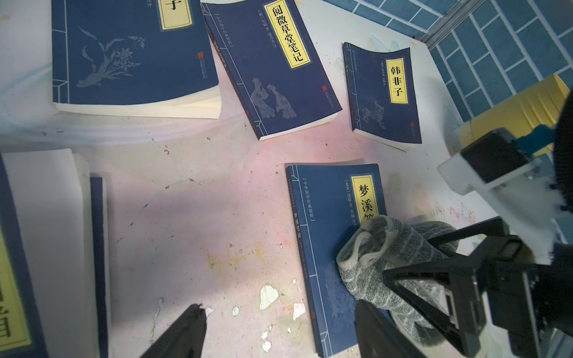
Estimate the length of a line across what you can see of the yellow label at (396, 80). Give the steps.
True size ≈ 8.5 cm
Edges: (394, 59), (399, 103)
Size in pixels = √((399 − 394)² + (103 − 59)²) = 44 px
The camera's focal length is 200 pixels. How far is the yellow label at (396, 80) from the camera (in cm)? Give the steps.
Depth = focal length × true size ÷ size in pixels = 200 × 8.5 ÷ 44 = 38.6 cm
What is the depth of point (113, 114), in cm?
17.6
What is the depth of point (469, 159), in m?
0.14
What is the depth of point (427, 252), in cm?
19.6
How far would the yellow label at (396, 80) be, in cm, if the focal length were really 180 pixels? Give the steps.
Depth = focal length × true size ÷ size in pixels = 180 × 8.5 ÷ 44 = 34.8 cm
